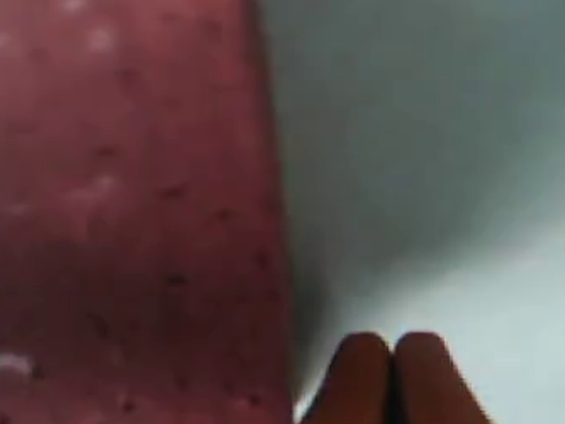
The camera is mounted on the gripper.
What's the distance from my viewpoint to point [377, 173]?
It's roughly 13.1 cm from the lens.
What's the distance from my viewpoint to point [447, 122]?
It's roughly 12.7 cm from the lens.
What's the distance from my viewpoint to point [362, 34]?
It's roughly 12.1 cm from the lens.
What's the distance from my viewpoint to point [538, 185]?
It's roughly 13.2 cm from the lens.
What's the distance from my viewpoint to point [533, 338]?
It's roughly 14.6 cm from the lens.
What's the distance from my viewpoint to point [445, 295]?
It's roughly 14.2 cm from the lens.
